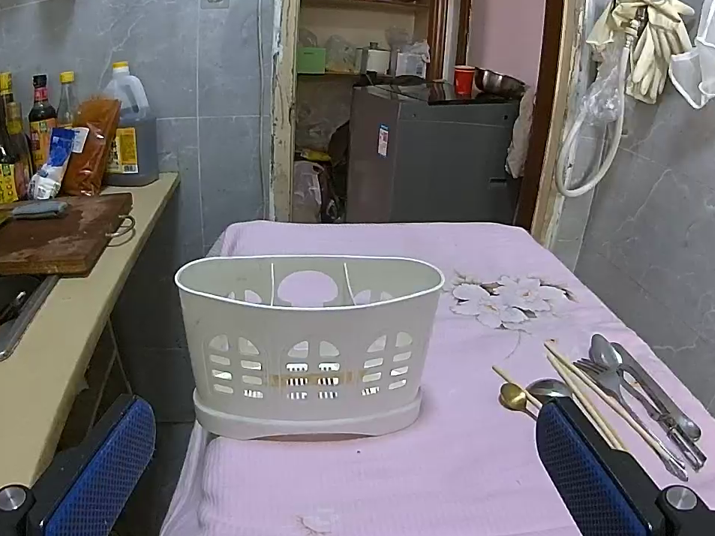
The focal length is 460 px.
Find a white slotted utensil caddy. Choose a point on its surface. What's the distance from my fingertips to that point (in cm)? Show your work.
Where the fingertips would meet: pixel (345, 389), depth ≈ 13.1 cm
White slotted utensil caddy: pixel (334, 362), depth ≈ 31.1 cm
Forward = object depth − fingertip depth = 31.1 − 13.1 = 18.0 cm
Right of the fingertips ≈ -0.7 cm
Down from the fingertips ≈ 2.9 cm
Distance = √(forward² + right² + down²) = √(18.0² + (-0.7)² + 2.9²) = 18.2 cm
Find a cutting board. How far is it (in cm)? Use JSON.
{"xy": [67, 244], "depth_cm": 53.9}
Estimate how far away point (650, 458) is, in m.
0.318
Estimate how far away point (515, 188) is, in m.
1.541
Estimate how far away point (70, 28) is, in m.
0.746
